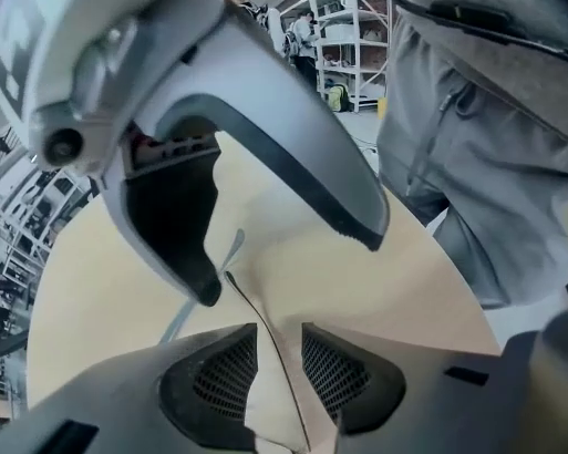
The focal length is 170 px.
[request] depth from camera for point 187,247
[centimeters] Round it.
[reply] It's roughly 12 cm from the lens.
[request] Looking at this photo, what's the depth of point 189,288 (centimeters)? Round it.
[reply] I'd say 11 cm.
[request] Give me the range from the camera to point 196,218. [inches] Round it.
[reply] The camera is 5 in from point 196,218.
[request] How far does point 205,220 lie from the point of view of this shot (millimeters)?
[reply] 131 mm from the camera.
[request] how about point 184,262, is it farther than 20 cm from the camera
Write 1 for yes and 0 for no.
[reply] 0
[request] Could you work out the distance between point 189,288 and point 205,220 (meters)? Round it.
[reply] Straight line: 0.06 m.
